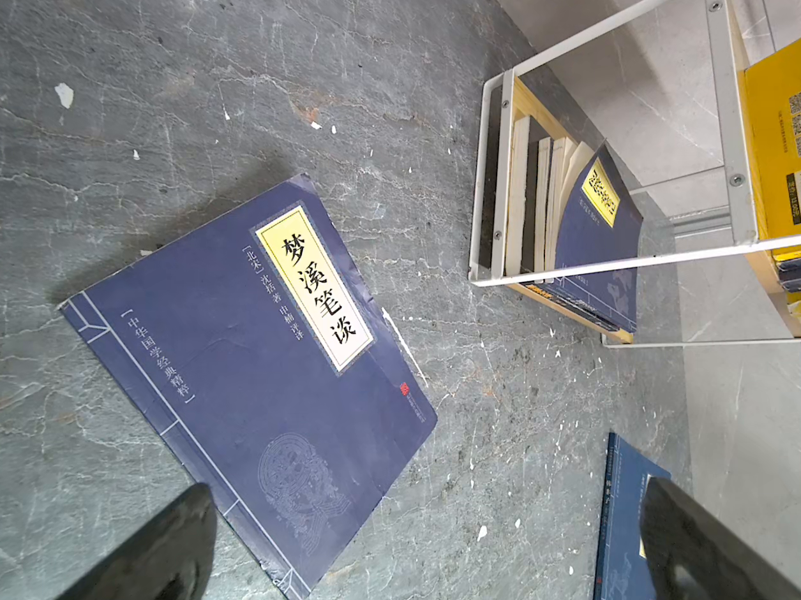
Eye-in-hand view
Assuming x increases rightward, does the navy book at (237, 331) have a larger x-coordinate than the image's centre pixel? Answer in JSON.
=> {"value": "no"}
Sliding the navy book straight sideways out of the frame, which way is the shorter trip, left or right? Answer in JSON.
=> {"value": "left"}
